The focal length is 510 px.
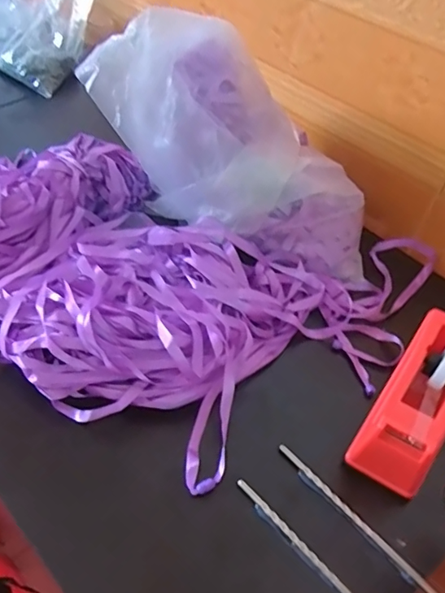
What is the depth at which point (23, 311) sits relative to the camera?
1.467 ft

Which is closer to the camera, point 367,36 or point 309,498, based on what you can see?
point 309,498

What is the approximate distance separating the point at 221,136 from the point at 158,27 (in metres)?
0.129

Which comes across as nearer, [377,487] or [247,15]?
[377,487]

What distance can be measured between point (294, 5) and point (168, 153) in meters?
0.224

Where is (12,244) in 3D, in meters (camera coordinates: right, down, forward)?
(-0.223, -0.054, 0.550)

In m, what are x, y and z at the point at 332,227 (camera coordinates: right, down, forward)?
(0.114, -0.069, 0.552)

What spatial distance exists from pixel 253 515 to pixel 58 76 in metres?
0.770

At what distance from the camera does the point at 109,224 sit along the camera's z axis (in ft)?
1.974

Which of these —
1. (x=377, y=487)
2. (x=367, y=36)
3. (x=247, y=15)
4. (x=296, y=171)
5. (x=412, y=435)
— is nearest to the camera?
(x=412, y=435)

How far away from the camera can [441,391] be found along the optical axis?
40.9 centimetres

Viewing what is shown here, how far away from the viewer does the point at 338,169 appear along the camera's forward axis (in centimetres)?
57.8

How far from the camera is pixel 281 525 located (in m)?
0.374

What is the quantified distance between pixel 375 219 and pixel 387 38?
0.204 meters

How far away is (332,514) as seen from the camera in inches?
15.21

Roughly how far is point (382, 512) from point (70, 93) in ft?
2.647

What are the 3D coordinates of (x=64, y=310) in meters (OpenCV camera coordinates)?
(-0.137, 0.014, 0.443)

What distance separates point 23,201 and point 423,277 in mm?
451

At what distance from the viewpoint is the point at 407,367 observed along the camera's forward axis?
42.2 centimetres

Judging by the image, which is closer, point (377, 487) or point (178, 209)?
point (377, 487)

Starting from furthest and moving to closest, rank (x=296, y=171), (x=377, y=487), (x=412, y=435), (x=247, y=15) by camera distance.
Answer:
1. (x=247, y=15)
2. (x=296, y=171)
3. (x=377, y=487)
4. (x=412, y=435)

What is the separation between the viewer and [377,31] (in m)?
0.564

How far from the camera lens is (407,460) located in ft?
1.220
